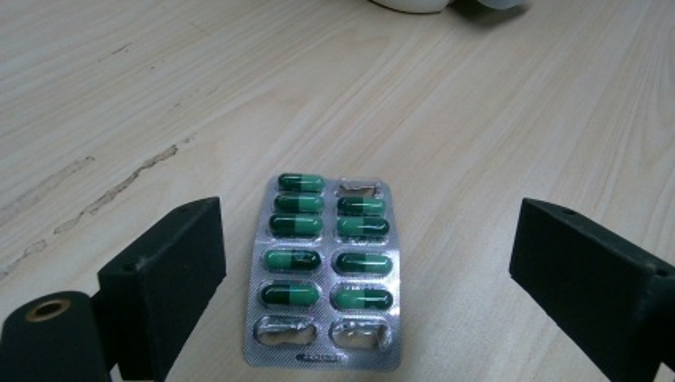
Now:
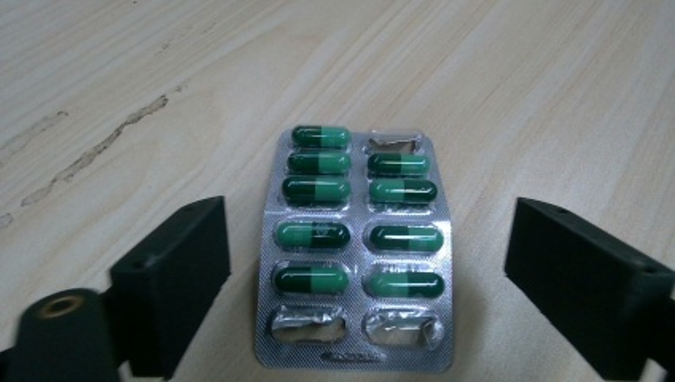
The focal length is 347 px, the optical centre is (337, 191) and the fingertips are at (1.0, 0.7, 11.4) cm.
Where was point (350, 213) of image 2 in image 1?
[322, 243]
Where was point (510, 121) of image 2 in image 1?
[452, 172]
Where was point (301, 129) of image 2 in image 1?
[286, 177]
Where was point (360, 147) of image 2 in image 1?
[332, 191]
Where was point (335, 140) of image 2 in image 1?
[312, 186]
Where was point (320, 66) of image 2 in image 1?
[303, 124]
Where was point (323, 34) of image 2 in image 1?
[306, 98]
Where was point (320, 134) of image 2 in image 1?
[301, 180]
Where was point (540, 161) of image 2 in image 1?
[476, 204]
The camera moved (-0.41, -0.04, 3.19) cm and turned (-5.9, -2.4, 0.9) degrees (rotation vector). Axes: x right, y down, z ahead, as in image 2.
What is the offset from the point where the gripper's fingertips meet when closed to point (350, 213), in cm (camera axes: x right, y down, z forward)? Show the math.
Match in image 1: (322, 243)
Lens distortion: small
Corrected for the turn = (322, 243) rotated by (5.9, 2.4, -0.9) degrees = (337, 207)
Parallax in x = 337 − 350 = -13 px
Pixels from centre = 337 − 337 = 0 px
Depth = (focal length × move right − pixels from centre × move ahead) / parallax = (347 × (-0.41) − 0 × 3.19) / (-13) = (-142.27 − 0) / (-13) = -142.27 / (-13) = 10.9 cm
Right of the camera = (x − centre x) × depth / focal length = (350 − 337) × 10.9 / 347 = 0.4 cm
Down from the camera = (y − centre y) × depth / focal length = (213 − 191) × 10.9 / 347 = 0.7 cm
Offset = (right, down, depth) − fingertips = (0.4, 0.7, 10.9) − (1.0, 0.7, 11.4) = (-0.6, 0.0, -0.5) cm
If I closed now, would that point be between the fingertips? yes
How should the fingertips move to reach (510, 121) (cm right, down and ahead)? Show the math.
Match in image 1: (452, 172)
Lens distortion: small
Corrected for the turn = (452, 172) rotated by (5.9, 2.4, -0.9) degrees = (469, 133)
Parallax in x = 469 − 510 = -41 px
Pixels from centre = 469 − 337 = 132 px
Depth = (focal length × move right − pixels from centre × move ahead) / parallax = (347 × (-0.41) − 132 × 3.19) / (-41) = (-142.27 − 421.08) / (-41) = -563.35 / (-41) = 13.7 cm
Right of the camera = (x − centre x) × depth / focal length = (510 − 337) × 13.7 / 347 = 6.8 cm
Down from the camera = (y − centre y) × depth / focal length = (121 − 191) × 13.7 / 347 = -2.8 cm
Offset = (right, down, depth) − fingertips = (6.8, -2.8, 13.7) − (1.0, 0.7, 11.4) = (5.8, -3.5, 2.3) cm
If I closed now, would that point be between the fingertips? no
